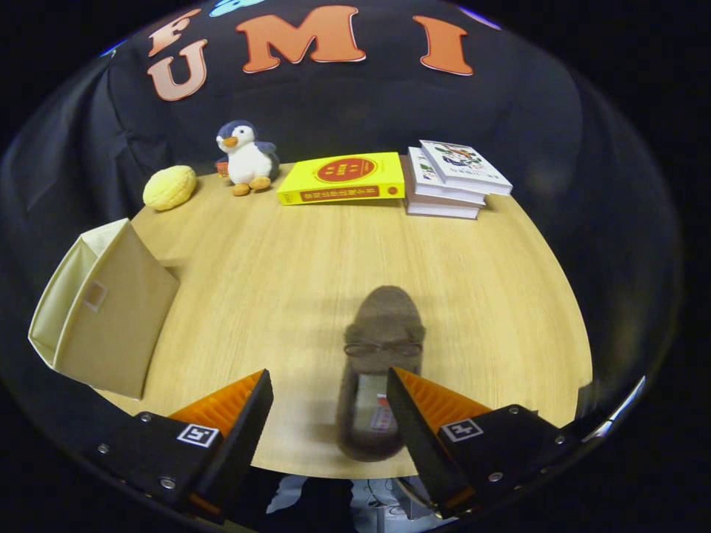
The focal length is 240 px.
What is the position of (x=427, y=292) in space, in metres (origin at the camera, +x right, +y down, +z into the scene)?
(0.106, 0.043, 0.342)

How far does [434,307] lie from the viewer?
0.326 m

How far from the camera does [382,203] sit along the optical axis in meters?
0.483

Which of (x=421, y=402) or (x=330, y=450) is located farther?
(x=330, y=450)

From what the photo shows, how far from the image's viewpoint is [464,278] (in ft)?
1.168

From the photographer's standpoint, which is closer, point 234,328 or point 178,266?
point 234,328

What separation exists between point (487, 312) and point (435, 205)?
0.802ft

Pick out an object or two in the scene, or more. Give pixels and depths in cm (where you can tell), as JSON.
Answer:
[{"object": "plush penguin", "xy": [246, 158], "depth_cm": 48.7}, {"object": "yellow bun-shaped toy", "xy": [169, 186], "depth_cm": 47.6}, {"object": "wooden table", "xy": [289, 281], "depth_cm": 36.2}, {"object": "yellow book", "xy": [343, 177], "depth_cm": 46.7}, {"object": "beige fabric storage box", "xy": [107, 311]}, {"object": "dark fuzzy shoe", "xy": [378, 370], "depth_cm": 20.0}]

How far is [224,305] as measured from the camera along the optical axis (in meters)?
0.333

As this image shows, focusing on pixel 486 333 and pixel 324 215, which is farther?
pixel 324 215

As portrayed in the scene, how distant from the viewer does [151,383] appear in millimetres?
229

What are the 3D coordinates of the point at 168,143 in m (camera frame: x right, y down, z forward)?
(-0.731, -0.601, 0.641)

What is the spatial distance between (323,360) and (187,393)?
20.8cm

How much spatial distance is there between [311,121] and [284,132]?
0.098 metres

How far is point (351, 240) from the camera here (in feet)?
1.362

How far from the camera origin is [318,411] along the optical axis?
23.4 cm

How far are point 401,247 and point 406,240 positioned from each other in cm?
2.1

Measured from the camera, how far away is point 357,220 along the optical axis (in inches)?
17.75
